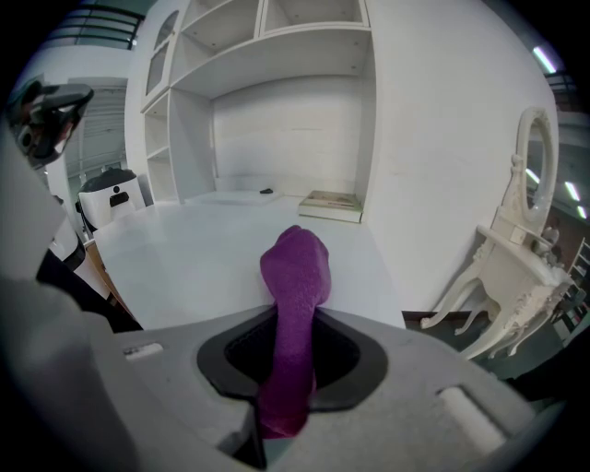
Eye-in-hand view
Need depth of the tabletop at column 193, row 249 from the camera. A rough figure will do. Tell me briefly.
Looking through the camera, the tabletop at column 193, row 249 is about 8 in away.
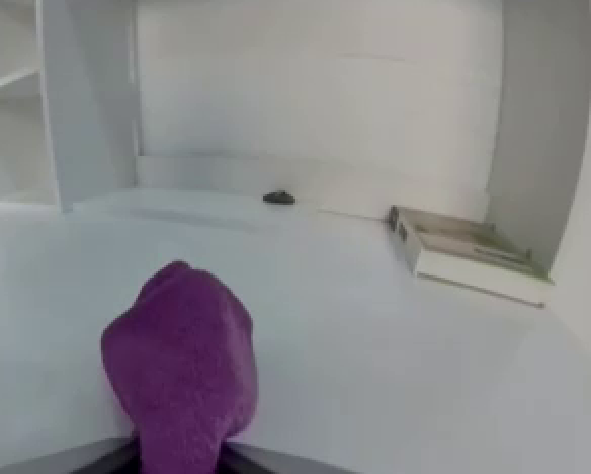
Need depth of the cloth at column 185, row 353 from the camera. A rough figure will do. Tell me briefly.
Looking through the camera, the cloth at column 185, row 353 is about 4 in away.
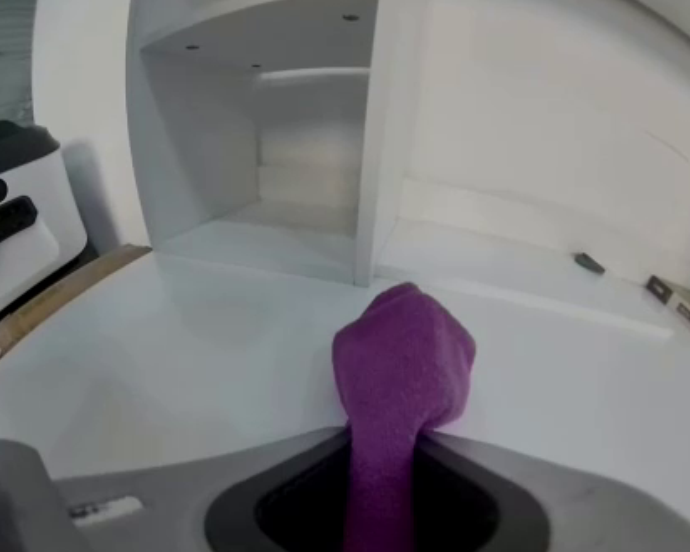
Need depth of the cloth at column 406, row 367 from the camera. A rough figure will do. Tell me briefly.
Looking through the camera, the cloth at column 406, row 367 is about 4 in away.
